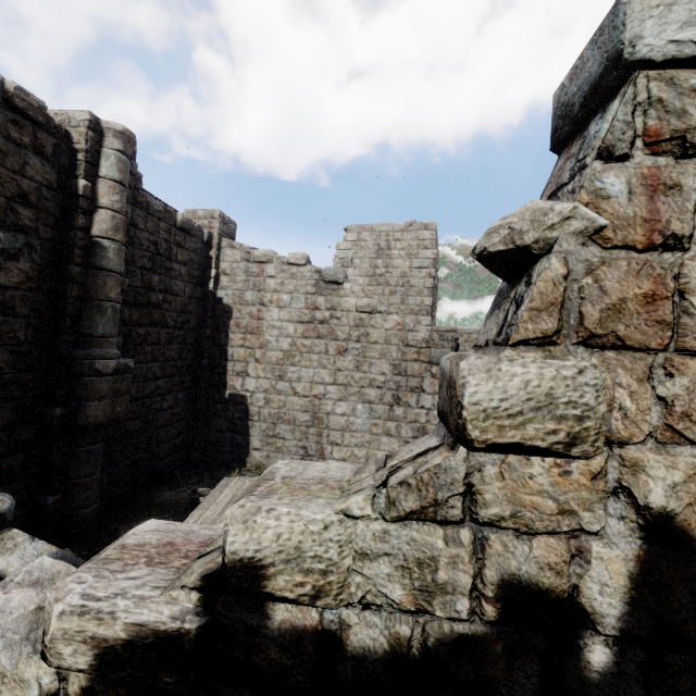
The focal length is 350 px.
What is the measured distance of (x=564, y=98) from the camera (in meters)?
2.33

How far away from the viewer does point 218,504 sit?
6930 millimetres

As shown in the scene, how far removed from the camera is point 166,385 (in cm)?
999

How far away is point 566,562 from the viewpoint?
1.71 metres

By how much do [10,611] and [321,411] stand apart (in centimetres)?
922

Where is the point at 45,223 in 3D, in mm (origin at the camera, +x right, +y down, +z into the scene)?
(-5467, -2248, 6281)

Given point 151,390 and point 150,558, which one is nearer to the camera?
point 150,558

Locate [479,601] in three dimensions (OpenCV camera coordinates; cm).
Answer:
(66, 128, 175)

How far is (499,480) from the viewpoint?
5.76 feet

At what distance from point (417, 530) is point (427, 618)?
44cm

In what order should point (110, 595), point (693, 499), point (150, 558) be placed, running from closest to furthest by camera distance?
point (693, 499), point (110, 595), point (150, 558)

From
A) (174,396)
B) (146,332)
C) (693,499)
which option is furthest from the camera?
(174,396)

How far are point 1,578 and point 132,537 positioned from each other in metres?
0.90

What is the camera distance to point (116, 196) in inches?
281

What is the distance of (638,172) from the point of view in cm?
172

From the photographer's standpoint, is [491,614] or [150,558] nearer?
[491,614]

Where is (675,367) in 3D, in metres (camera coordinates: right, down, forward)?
(1.59, 0.09, 1.69)

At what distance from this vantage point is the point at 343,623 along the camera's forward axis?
5.94ft

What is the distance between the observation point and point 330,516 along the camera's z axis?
182 centimetres

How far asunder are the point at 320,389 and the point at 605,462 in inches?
384

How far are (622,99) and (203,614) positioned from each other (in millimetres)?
3435

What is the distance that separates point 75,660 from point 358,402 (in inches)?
367

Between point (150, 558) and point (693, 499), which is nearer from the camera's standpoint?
point (693, 499)
